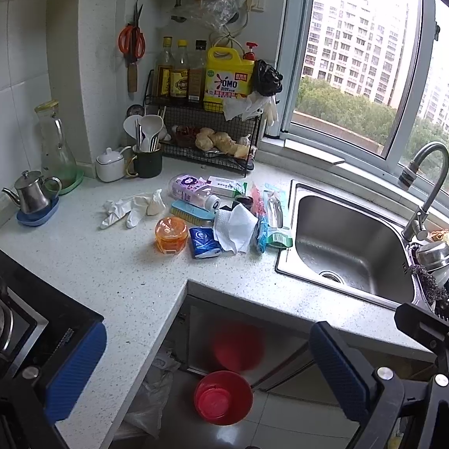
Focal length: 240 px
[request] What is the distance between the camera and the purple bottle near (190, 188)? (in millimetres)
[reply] 563
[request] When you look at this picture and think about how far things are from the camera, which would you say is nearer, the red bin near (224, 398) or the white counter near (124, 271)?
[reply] white counter
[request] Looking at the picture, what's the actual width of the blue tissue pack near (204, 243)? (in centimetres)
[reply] 5.4
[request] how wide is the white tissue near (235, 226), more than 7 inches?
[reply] No.
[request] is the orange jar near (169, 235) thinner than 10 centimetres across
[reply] Yes.
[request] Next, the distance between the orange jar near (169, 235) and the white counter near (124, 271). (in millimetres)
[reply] 111
